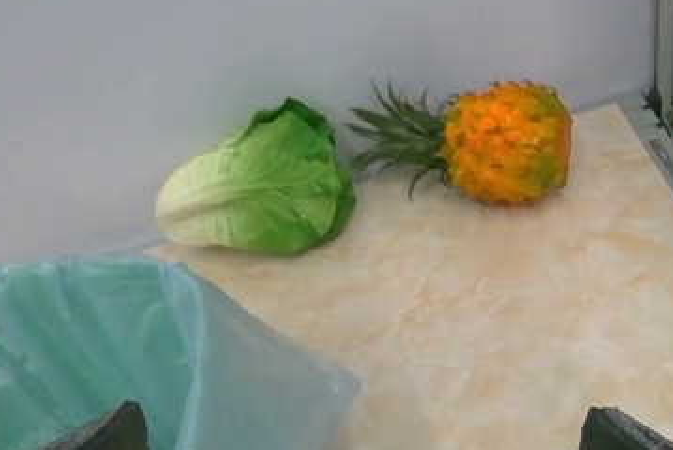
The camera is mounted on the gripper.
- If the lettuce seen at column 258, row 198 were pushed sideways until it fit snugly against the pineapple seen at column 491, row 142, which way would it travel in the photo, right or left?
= right
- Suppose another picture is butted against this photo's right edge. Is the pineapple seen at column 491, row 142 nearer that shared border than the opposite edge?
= yes
